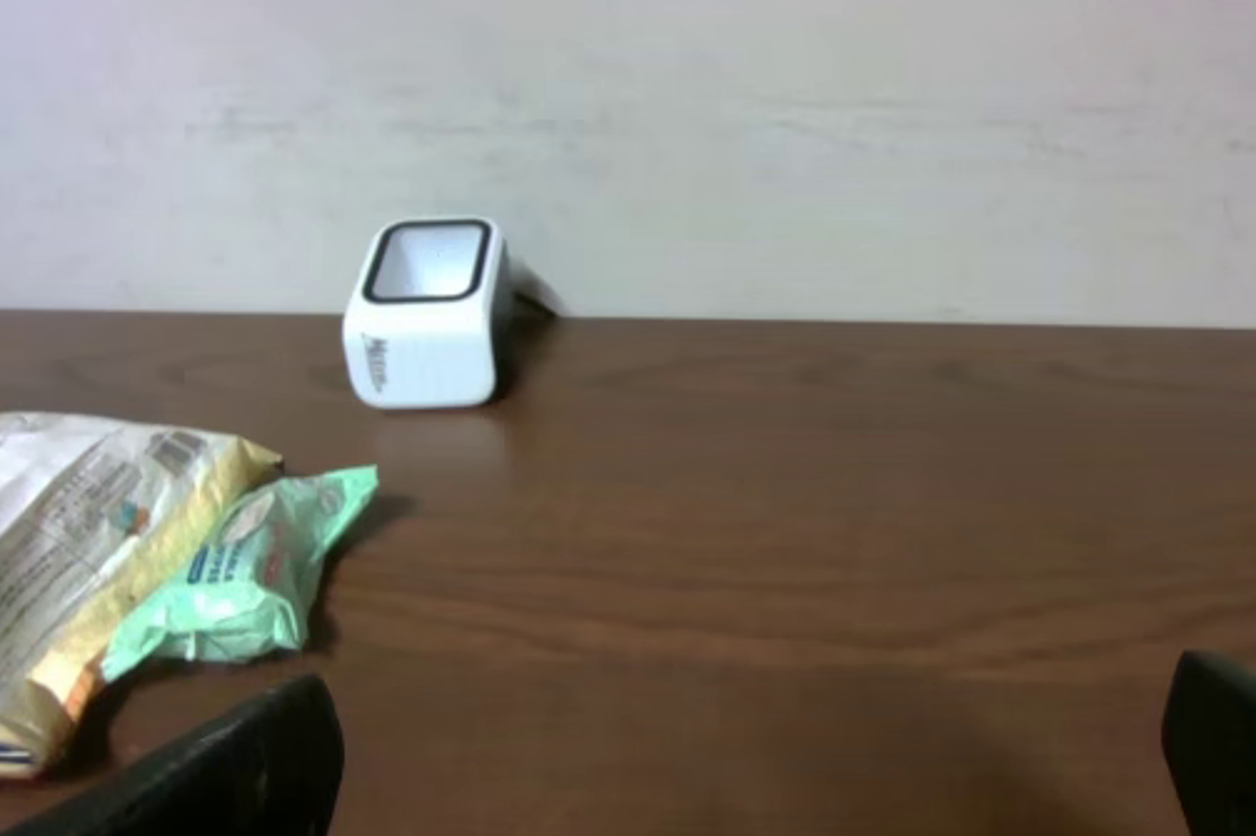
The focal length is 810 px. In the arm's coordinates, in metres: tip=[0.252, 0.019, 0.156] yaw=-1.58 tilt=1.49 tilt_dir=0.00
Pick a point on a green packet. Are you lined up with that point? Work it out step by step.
Green packet: pixel (225, 612)
Going straight down, the gripper lands: below the image
Offset right in the image ≈ -0.198 m
Offset up in the image ≈ 0.167 m
Image right, in the arm's axes = (cos(yaw), sin(yaw)) = (cos(-1.58), sin(-1.58)) = (-0.009, -1.000)
Image up, in the arm's axes = (-sin(yaw), cos(yaw)) = (1.000, -0.009)
Move = offset right · image right + offset up · image up = -0.198 · (-0.009, -1.000) + 0.167 · (1.000, -0.009) = (0.169, 0.196) m
New position = tip + move = (0.252, 0.019) + (0.169, 0.196) = (0.421, 0.215) m
Length of the move = √(0.169² + 0.196²) = 0.259 m
Lined up (within 0.02 m)? 0.259 ≥ 0.02, so no
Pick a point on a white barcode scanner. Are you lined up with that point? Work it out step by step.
White barcode scanner: pixel (430, 303)
Going straight down, the gripper lands: below the image
Offset right in the image ≈ -0.186 m
Offset up in the image ≈ 0.389 m
Image right, in the arm's axes = (cos(yaw), sin(yaw)) = (cos(-1.58), sin(-1.58)) = (-0.009, -1.000)
Image up, in the arm's axes = (-sin(yaw), cos(yaw)) = (1.000, -0.009)
Move = offset right · image right + offset up · image up = -0.186 · (-0.009, -1.000) + 0.389 · (1.000, -0.009) = (0.391, 0.182) m
New position = tip + move = (0.252, 0.019) + (0.391, 0.182) = (0.643, 0.201) m
Length of the move = √(0.391² + 0.182²) = 0.431 m
Lined up (within 0.02 m)? 0.431 ≥ 0.02, so no
